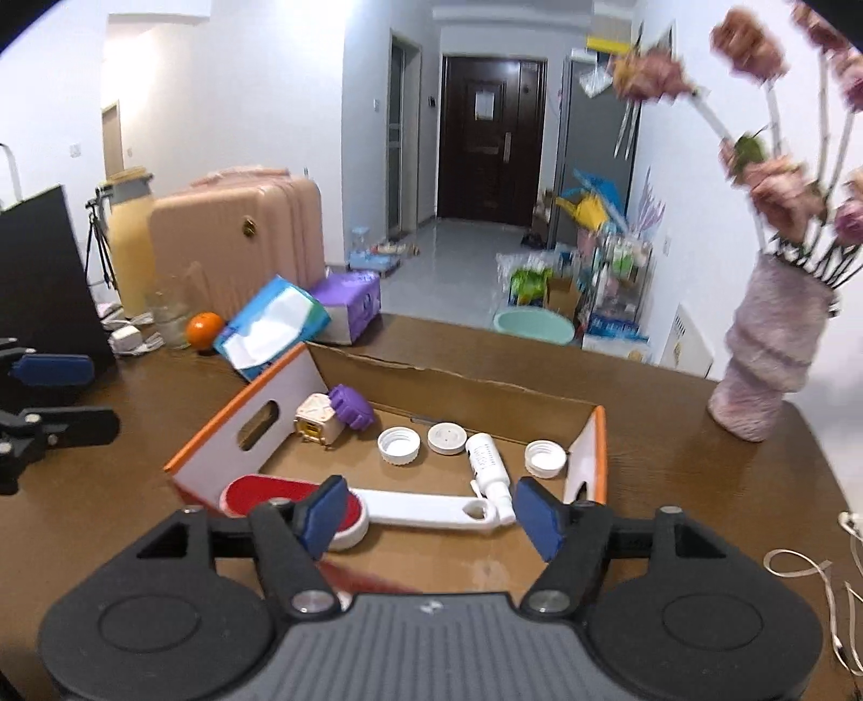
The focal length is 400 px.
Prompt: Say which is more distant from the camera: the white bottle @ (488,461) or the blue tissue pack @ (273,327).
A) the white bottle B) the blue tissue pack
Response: B

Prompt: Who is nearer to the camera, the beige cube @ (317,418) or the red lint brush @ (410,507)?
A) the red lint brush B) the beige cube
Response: A

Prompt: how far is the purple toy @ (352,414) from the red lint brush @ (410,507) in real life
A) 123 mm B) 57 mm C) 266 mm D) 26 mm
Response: A

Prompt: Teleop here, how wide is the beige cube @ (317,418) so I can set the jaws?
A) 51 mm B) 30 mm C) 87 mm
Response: A

